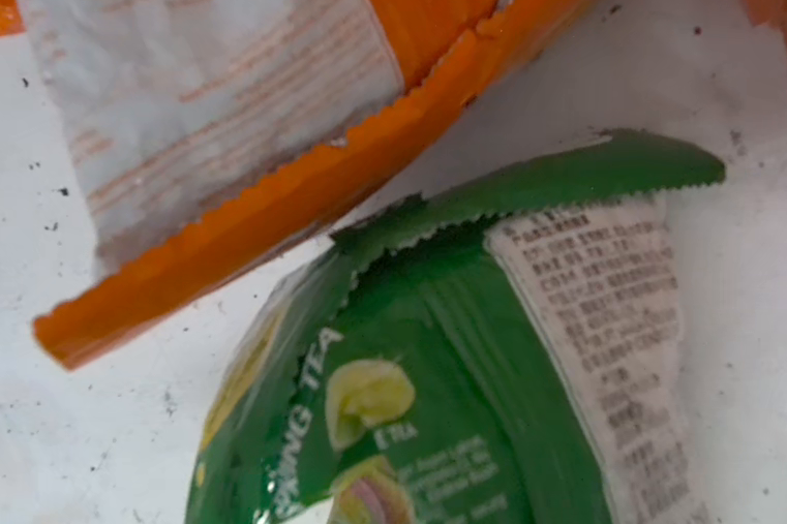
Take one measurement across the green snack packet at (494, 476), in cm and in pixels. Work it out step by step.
Actual size ≈ 8.2 cm
Opposite edges: (192, 476), (691, 476)
Size in pixels = 691 − 192 = 499 px
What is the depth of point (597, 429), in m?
0.104
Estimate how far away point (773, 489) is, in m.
0.167
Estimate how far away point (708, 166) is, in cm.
14.6
